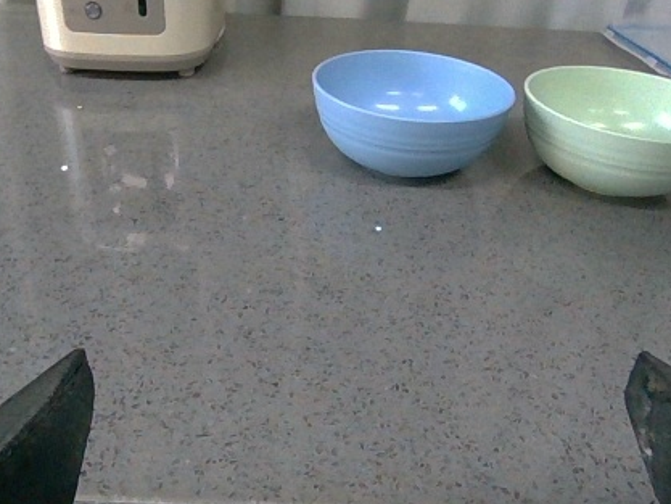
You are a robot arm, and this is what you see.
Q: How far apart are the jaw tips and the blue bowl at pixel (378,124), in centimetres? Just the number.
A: 29.3
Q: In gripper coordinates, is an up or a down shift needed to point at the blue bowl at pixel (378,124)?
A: down
